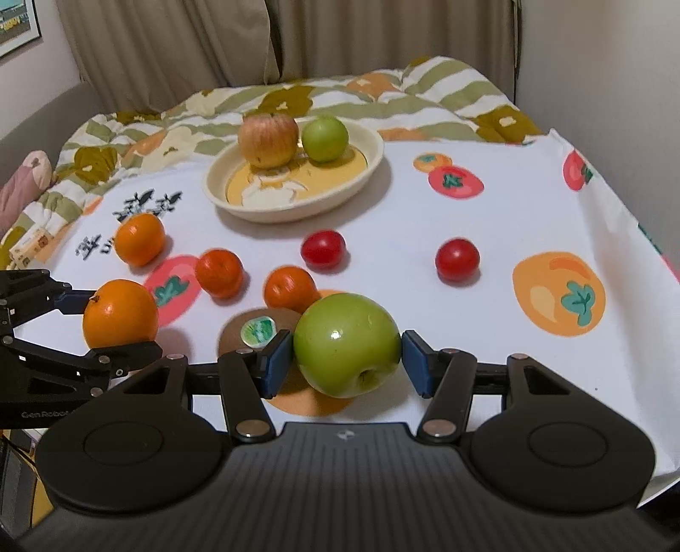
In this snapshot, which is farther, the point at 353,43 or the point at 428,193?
the point at 353,43

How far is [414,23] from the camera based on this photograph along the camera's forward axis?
3.338 ft

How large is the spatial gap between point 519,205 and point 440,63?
0.913 metres

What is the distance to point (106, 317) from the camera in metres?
0.152

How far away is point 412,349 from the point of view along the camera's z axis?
0.117 metres

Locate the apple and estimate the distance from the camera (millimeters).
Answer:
(347,350), 120 millimeters

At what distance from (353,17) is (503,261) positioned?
50.50 inches

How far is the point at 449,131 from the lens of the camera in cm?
69.9

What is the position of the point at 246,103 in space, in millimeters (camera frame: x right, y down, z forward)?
(-365, -597, 1042)

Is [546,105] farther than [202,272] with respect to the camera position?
Yes

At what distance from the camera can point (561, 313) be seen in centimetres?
19.5

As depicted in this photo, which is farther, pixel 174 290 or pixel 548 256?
pixel 174 290

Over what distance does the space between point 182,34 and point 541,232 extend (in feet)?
4.966

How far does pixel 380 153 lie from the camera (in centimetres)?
30.0

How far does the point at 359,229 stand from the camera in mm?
279

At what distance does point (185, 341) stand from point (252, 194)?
0.574 feet

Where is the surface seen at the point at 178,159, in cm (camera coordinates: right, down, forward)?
(-50.1, -31.2, 83.1)

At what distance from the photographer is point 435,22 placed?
0.999 meters
